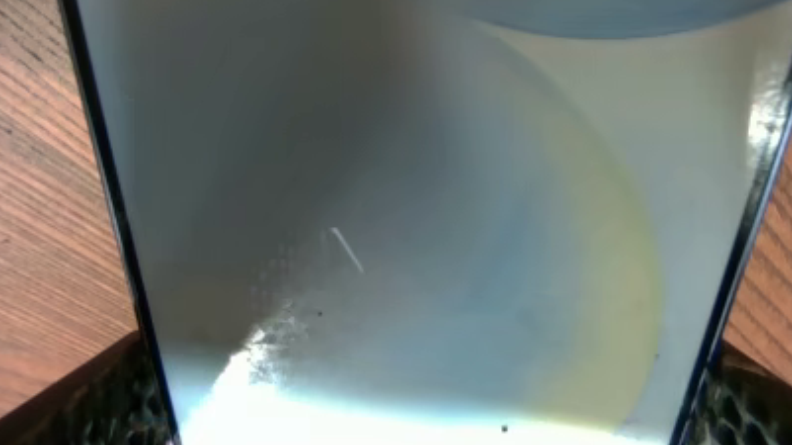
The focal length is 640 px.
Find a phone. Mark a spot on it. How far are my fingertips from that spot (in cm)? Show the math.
Where the fingertips would meet: pixel (432, 369), depth ≈ 9.5 cm
Phone: pixel (447, 0), depth ≈ 6.3 cm
Forward = object depth - fingertip depth = 6.3 - 9.5 = -3.2 cm
Right of the fingertips ≈ 0.2 cm
Down from the fingertips ≈ -4.8 cm
Distance = sqrt(forward^2 + right^2 + down^2) = sqrt((-3.2)^2 + 0.2^2 + (-4.8)^2) = 5.8 cm
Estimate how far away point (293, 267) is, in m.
0.078
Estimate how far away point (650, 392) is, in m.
0.085
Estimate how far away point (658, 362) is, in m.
0.082
